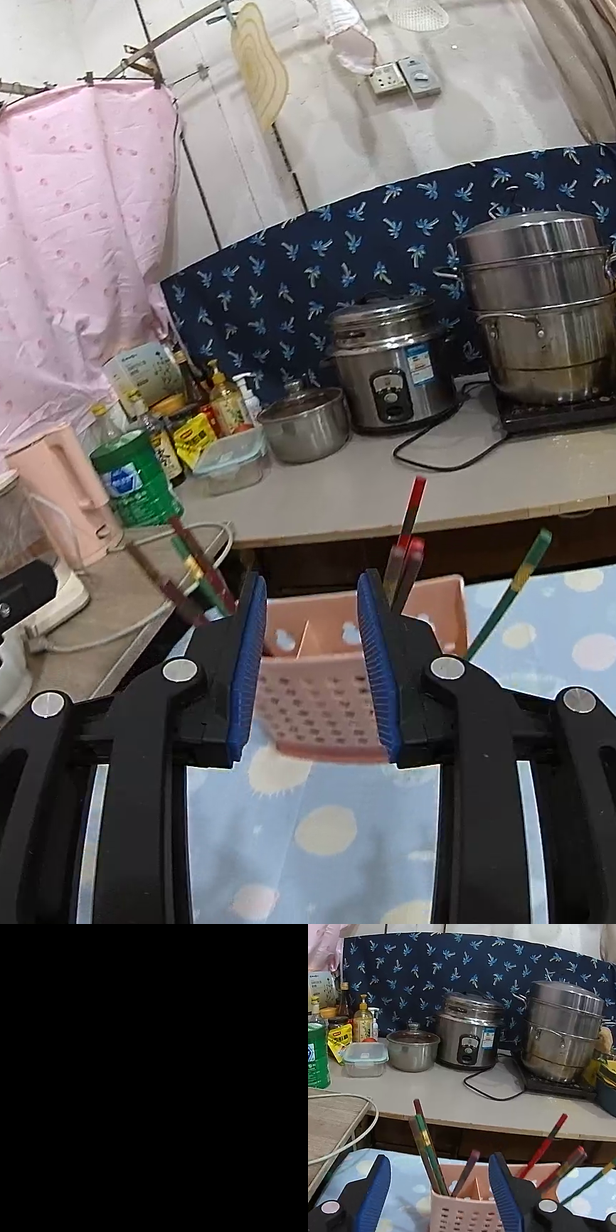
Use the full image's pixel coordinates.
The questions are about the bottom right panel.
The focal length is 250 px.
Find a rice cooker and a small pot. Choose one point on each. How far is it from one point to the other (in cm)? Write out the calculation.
Rice cooker: pixel (470, 1036), depth ~ 82.5 cm
Small pot: pixel (413, 1050), depth ~ 81.1 cm
Gap across the image ~ 19.7 cm
Depth gap = 82.5 - 81.1 = 1.4 cm
Total distance = sqrt(gap across the image**2 + depth gap**2) = sqrt(19.7**2 + 1.4**2) = 19.7 cm
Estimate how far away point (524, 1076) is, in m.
0.812
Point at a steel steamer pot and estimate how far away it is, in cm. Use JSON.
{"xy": [561, 1037], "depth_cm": 69.5}
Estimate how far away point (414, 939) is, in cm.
93.5
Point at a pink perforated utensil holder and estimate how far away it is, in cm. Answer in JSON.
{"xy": [467, 1222], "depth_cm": 28.9}
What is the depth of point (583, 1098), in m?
0.789
